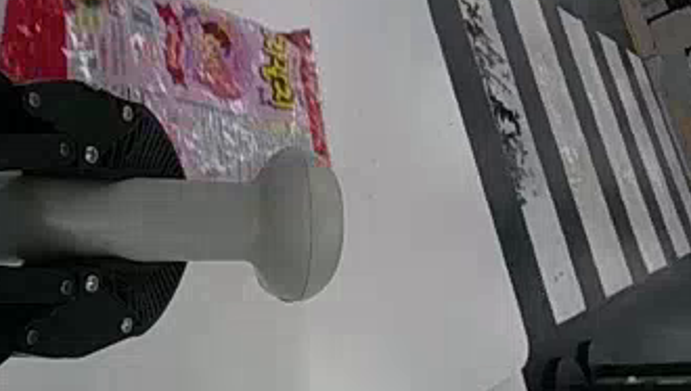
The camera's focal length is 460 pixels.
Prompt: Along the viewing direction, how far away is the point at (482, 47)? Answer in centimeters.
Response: 263 cm

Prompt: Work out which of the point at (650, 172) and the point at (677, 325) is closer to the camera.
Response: The point at (677, 325)

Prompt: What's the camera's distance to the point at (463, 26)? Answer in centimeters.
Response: 254 cm

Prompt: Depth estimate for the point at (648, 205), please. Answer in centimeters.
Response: 392 cm

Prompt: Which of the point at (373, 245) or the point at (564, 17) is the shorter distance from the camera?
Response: The point at (373, 245)

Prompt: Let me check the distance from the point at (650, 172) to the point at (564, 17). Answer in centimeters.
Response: 164 cm

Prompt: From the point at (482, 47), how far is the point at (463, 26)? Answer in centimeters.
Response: 18 cm

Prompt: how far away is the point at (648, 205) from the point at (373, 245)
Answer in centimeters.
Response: 429 cm

